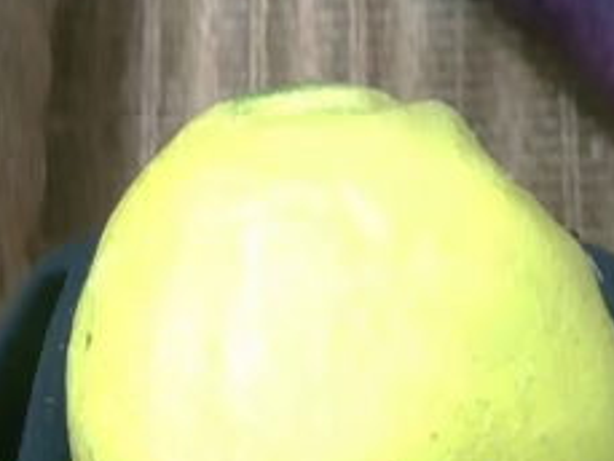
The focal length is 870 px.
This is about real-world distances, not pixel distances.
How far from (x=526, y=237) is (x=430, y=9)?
0.577 feet

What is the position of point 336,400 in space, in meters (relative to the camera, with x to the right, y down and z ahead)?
(0.003, 0.016, 0.080)

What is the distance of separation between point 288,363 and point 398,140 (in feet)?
0.096

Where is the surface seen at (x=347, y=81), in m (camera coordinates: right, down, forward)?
(0.011, -0.042, 0.254)

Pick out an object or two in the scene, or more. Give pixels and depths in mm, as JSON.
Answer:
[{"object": "purple eggplant", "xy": [599, 1], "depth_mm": 218}, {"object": "yellow lemon", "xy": [357, 432], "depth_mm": 79}]

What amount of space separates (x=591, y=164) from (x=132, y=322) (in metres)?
0.189

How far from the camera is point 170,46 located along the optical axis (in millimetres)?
256

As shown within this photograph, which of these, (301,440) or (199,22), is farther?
(199,22)

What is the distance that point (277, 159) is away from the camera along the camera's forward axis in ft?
0.309

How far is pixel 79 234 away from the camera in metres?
0.245

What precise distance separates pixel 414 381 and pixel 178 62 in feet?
0.626

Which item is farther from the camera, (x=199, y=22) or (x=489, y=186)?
(x=199, y=22)

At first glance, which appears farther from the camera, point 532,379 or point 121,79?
point 121,79

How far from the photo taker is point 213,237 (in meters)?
0.089

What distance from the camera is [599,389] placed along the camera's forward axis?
91 mm

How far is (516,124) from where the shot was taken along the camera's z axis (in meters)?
0.251

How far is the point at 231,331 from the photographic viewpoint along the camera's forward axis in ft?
0.273

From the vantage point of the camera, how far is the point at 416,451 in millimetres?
79
